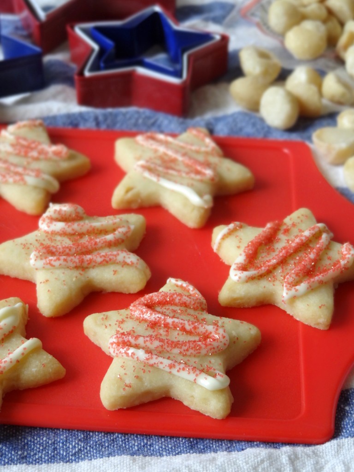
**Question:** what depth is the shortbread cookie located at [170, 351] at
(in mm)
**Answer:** Approximately 349 millimetres.

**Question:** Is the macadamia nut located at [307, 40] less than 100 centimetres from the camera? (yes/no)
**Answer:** Yes.

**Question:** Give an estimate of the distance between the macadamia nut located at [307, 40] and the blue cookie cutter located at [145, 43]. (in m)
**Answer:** Approximately 0.083 metres.

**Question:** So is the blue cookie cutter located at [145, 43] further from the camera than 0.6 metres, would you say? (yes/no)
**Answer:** No.

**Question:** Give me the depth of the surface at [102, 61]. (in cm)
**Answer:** Approximately 45.4 centimetres.

